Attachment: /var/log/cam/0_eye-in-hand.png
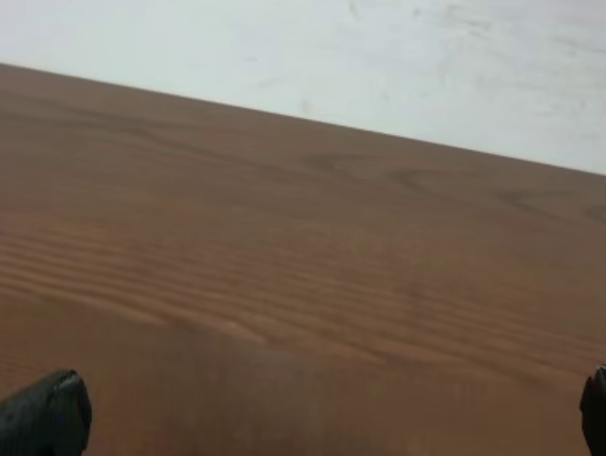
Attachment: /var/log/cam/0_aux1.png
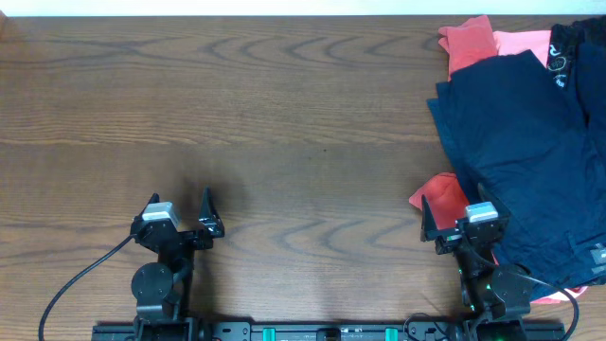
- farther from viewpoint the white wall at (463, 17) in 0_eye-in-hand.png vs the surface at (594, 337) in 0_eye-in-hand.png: The white wall at (463, 17) in 0_eye-in-hand.png.
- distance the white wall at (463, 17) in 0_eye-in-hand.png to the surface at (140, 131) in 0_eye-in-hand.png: 343 millimetres.
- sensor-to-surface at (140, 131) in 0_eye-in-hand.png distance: 529 millimetres.
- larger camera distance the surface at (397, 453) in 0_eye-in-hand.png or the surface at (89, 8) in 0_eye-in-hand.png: The surface at (89, 8) in 0_eye-in-hand.png.
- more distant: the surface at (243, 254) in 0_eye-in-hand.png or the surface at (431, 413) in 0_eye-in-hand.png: The surface at (243, 254) in 0_eye-in-hand.png.
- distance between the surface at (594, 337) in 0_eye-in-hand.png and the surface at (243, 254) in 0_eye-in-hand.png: 262 millimetres.
